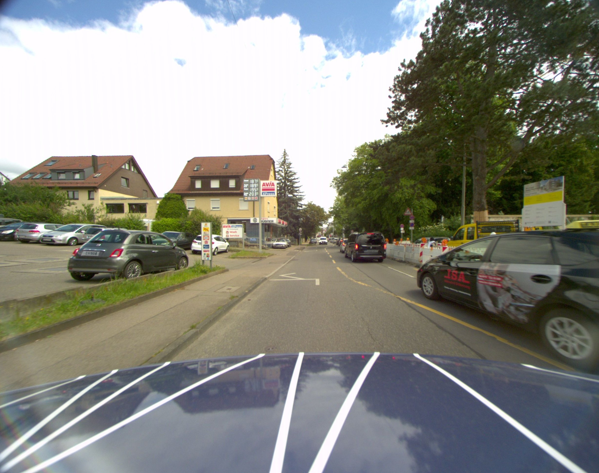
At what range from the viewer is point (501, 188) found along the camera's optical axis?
98.9ft

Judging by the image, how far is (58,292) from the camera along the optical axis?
219 inches

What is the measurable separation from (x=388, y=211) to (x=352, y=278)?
2040cm

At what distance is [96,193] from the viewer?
30.4 metres

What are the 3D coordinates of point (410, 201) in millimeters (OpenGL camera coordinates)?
(12648, 3903, -25261)

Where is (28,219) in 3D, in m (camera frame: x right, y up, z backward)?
(-24.13, 1.46, -20.18)

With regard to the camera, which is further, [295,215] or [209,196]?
[295,215]

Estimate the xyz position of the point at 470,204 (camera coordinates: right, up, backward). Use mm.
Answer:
(21469, 3984, -27868)

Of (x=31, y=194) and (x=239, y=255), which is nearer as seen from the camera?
(x=239, y=255)

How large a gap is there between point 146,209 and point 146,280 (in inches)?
1093

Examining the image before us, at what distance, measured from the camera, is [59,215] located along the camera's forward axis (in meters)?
20.9

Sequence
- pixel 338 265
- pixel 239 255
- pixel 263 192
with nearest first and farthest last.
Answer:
pixel 338 265 < pixel 239 255 < pixel 263 192

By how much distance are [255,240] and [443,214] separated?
2555 centimetres

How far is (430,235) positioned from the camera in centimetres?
2084

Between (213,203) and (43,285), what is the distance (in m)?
24.3

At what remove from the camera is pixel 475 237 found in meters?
11.6

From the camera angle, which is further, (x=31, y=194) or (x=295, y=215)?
(x=295, y=215)

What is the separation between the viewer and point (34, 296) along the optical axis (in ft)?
16.7

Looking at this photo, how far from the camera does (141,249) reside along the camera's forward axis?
6649 millimetres

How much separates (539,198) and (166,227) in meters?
26.1

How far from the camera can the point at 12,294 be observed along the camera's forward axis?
16.9ft

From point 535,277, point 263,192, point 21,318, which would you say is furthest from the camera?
point 263,192

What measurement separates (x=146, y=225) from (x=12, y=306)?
19195mm
